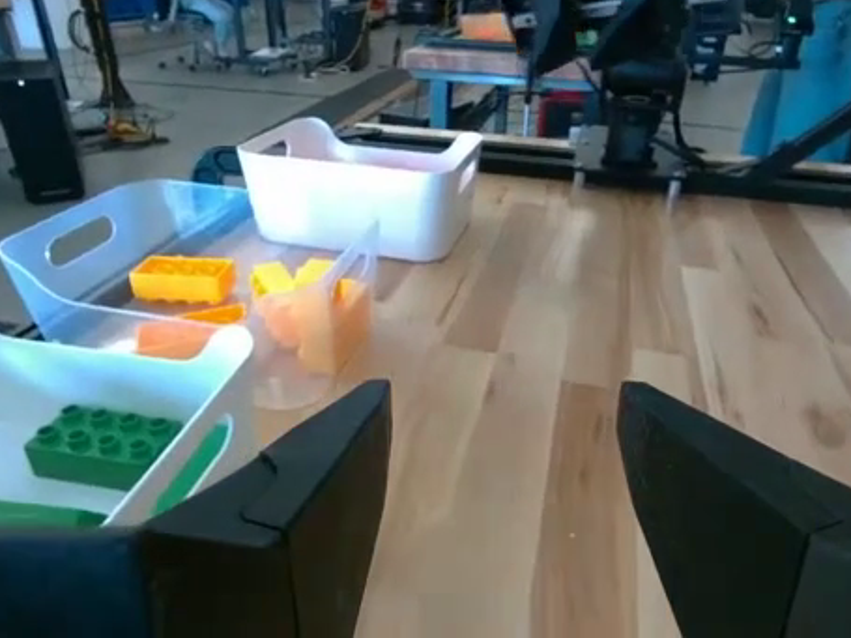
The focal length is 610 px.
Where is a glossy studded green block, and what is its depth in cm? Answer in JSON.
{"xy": [101, 444], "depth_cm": 28.8}
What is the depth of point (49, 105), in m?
2.895
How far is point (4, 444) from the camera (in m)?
0.315
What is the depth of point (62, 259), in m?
0.404
